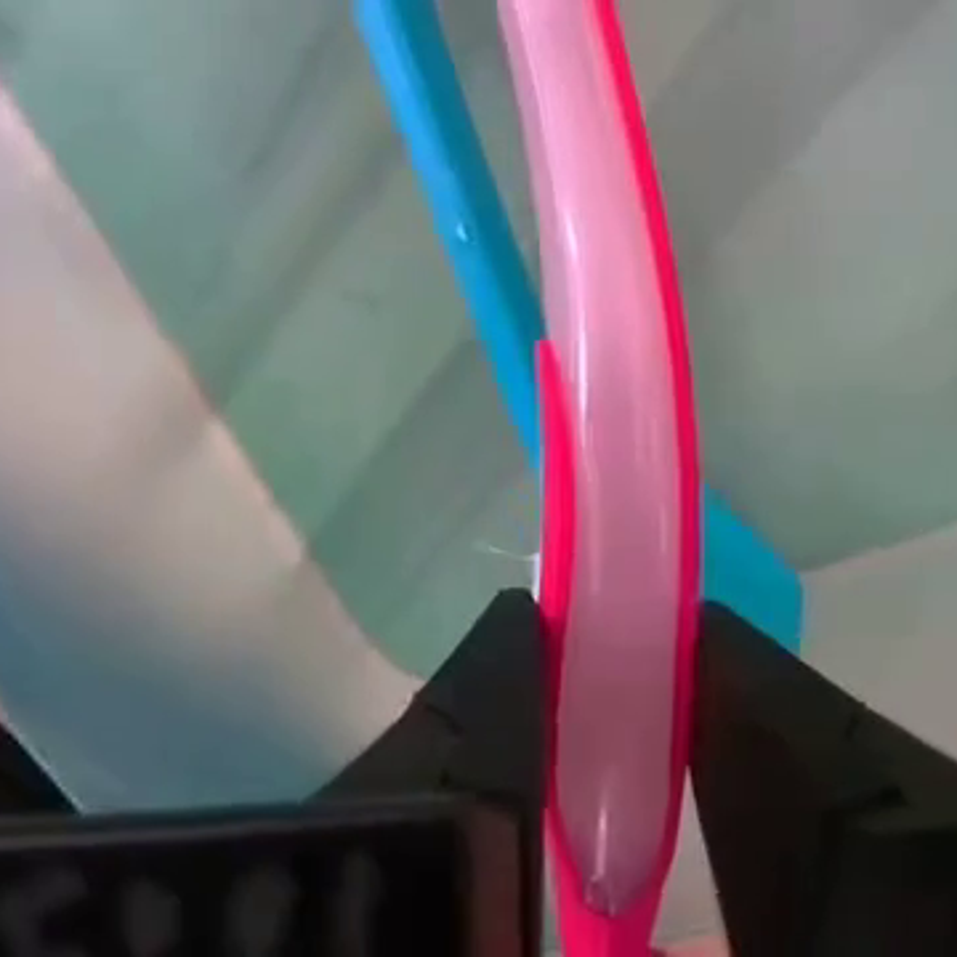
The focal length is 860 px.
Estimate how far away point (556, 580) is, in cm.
9.7
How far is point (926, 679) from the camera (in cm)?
18.4
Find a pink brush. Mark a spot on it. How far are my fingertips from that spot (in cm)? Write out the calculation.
Where the fingertips would meet: at (627, 636), depth ≈ 11.0 cm
Pink brush: at (604, 400), depth ≈ 9.8 cm
Forward = object depth - fingertip depth = 9.8 - 11.0 = -1.2 cm
Right of the fingertips ≈ -0.4 cm
Down from the fingertips ≈ -2.9 cm
Distance = sqrt(forward^2 + right^2 + down^2) = sqrt((-1.2)^2 + (-0.4)^2 + (-2.9)^2) = 3.2 cm
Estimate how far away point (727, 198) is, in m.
0.158
